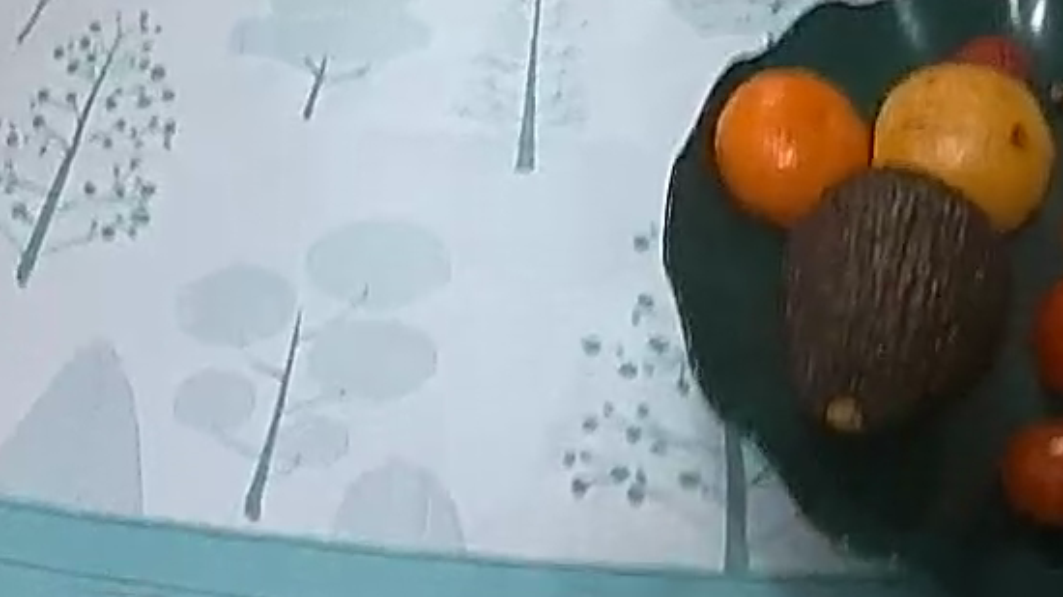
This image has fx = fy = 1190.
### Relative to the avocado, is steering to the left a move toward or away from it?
away from

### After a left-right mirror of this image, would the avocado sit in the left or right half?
left

